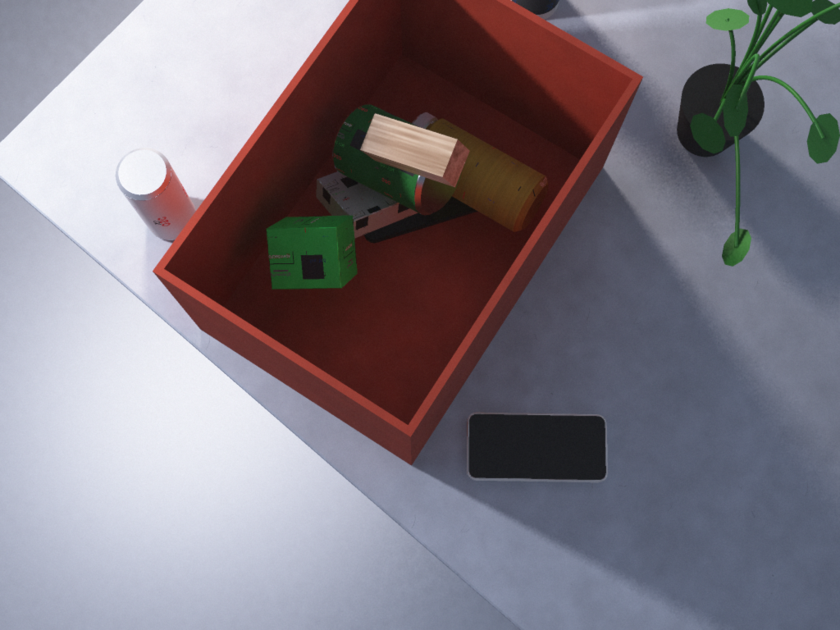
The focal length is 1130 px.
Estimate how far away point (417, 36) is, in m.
1.18
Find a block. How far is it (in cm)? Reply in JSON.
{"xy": [415, 149], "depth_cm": 100.8}
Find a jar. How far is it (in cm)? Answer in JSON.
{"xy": [493, 178], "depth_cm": 110.7}
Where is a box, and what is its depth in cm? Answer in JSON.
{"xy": [312, 252], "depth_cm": 105.9}
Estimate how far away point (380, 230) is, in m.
1.18
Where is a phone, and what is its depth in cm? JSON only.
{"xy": [536, 447], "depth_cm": 113.1}
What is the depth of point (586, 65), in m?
1.02
